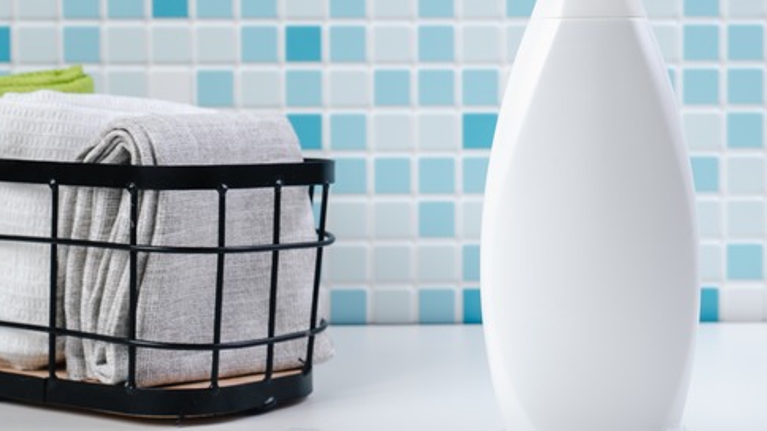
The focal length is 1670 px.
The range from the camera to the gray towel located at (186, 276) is seventy-nine centimetres.
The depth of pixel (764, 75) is one hundred three centimetres.
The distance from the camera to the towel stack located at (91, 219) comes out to eighty centimetres.
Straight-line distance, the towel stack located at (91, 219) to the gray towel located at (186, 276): five centimetres.
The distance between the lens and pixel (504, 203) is seventy-four centimetres.
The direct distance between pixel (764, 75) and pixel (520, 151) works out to thirty-four centimetres.
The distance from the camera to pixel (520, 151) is seventy-four centimetres.
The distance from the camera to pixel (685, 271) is seventy-three centimetres.
